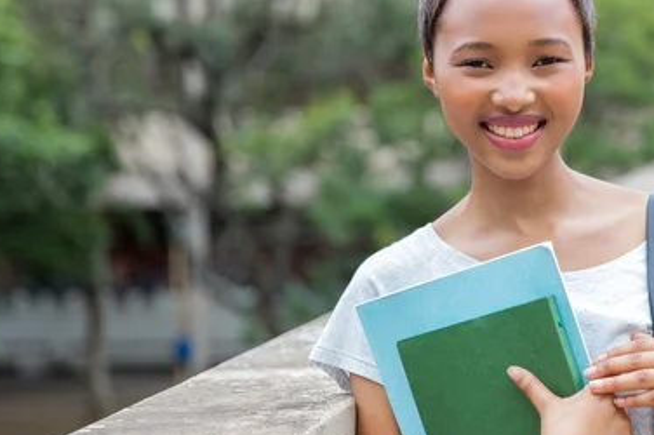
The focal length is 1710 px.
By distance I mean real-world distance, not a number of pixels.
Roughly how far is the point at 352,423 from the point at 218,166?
74.3ft

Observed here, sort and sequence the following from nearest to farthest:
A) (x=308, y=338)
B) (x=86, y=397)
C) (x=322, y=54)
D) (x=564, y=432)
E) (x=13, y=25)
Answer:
(x=564, y=432) < (x=308, y=338) < (x=13, y=25) < (x=322, y=54) < (x=86, y=397)

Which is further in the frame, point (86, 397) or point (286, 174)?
point (86, 397)

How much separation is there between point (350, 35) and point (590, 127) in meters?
3.53

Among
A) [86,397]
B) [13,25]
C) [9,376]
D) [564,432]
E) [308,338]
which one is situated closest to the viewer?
[564,432]

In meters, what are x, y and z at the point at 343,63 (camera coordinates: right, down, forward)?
(0.23, -2.14, 23.74)

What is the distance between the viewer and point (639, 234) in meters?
2.25

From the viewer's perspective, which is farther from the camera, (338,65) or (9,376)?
(9,376)

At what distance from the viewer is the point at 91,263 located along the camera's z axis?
28.0 m

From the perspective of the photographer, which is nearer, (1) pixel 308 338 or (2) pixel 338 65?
(1) pixel 308 338

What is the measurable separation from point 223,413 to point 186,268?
3347 cm

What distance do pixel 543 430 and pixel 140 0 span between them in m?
21.4

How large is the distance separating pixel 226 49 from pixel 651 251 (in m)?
21.8

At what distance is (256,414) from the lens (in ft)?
7.87

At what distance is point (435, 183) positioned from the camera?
23.9 m

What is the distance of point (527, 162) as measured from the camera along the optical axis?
227 centimetres

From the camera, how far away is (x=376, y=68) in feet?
80.8

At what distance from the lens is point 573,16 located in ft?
7.40

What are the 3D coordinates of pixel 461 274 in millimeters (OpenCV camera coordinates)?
(173, 72, 2183)

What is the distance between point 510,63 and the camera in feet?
7.34

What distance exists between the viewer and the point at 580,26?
2.28 meters

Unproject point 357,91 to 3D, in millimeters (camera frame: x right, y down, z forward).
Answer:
(479, -1982, 26875)

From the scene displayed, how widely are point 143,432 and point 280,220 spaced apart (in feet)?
79.8
